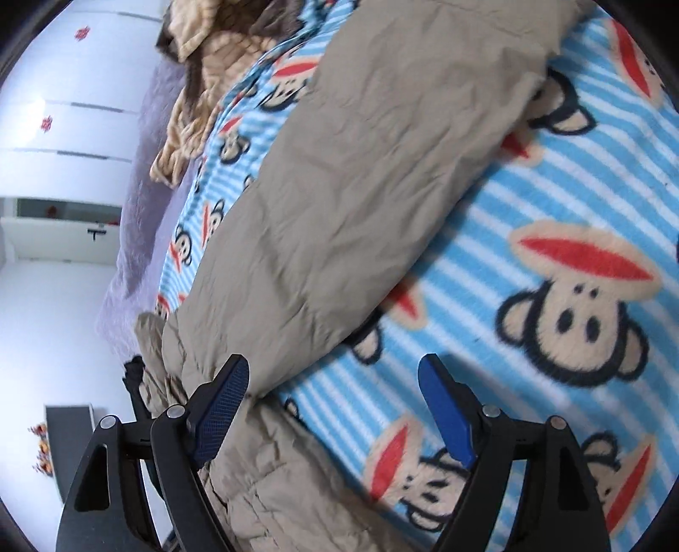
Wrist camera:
### How distant is the outstretched sleeve near x=373, y=178 from the blanket near x=552, y=297, in centimetres? Just the number.
10.2

### Who is nearer to the camera, the blanket near x=552, y=297 or the outstretched sleeve near x=373, y=178?
blanket

### How far away does the point at x=189, y=367 sit from the point where this was shot, in centimetres? Just the number.
28.4

### Estimate the camera's range to the point at x=275, y=88. Use centimetres. Just the number.
19.7

### what is distance between the point at x=406, y=105 and the point at x=284, y=251
Use centimetres. Just the number.
11.4

### the point at x=528, y=288 or the point at x=284, y=251 nearer to camera
point at x=528, y=288

### What depth does the camera see the point at x=247, y=199 at, in centimetres? Just the number.
20.7

